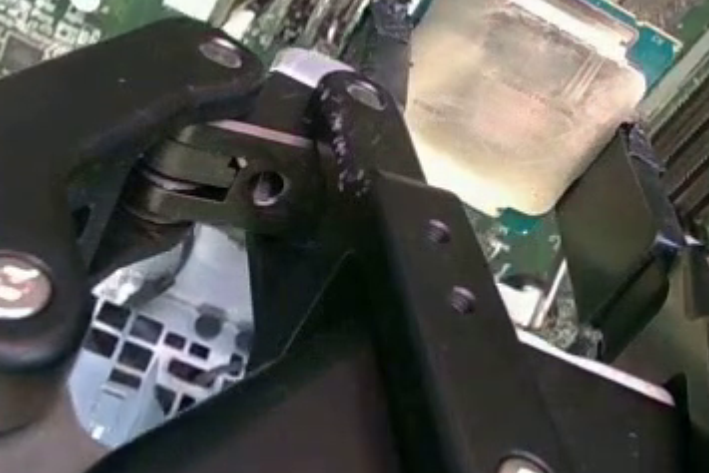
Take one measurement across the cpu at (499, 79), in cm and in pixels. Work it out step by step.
Actual span ≈ 4.2 cm
Edge pixels: (414, 30), (606, 141)
Apparent span = √((606 - 414)² + (141 - 30)²) = 222 px
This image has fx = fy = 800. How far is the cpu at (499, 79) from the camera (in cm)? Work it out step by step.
Depth = focal length × actual span / apparent span = 800 × 4.2 / 222 = 15.1 cm
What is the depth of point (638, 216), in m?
0.13
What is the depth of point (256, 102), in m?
0.11
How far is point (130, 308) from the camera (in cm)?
30.3
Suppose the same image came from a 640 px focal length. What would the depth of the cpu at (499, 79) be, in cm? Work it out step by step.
Depth = focal length × actual span / apparent span = 640 × 4.2 / 222 = 12.1 cm
